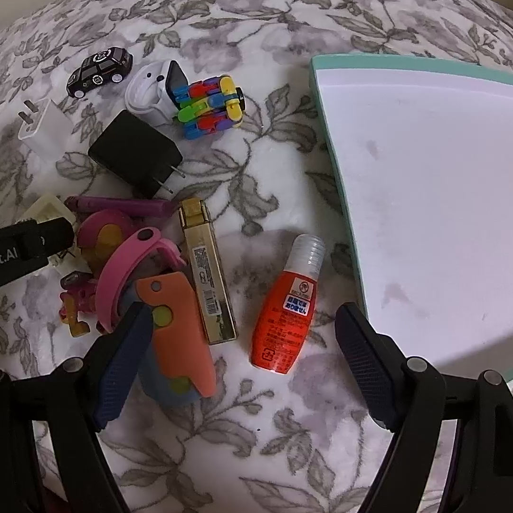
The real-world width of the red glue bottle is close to 3 centimeters.
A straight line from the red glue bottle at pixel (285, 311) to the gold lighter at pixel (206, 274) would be 4 centimeters long.
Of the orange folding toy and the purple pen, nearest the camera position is the orange folding toy.
